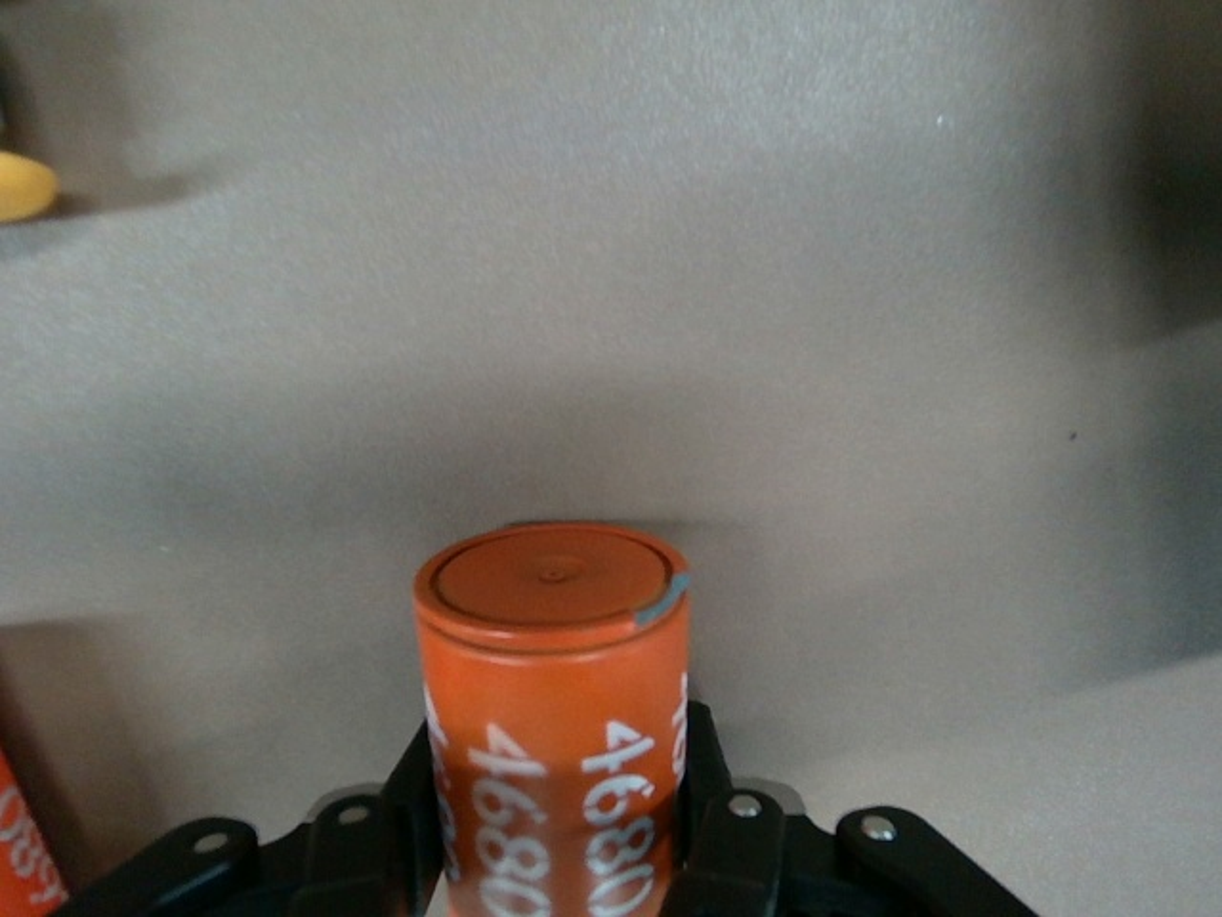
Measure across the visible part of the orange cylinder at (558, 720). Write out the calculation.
Real size ≈ 4.1 cm
Opposite edges: (428, 720), (684, 720)
Size in pixels = 684 - 428 = 256 px
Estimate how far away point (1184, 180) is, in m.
0.128
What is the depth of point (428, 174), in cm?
12.5
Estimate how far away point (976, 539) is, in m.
0.145
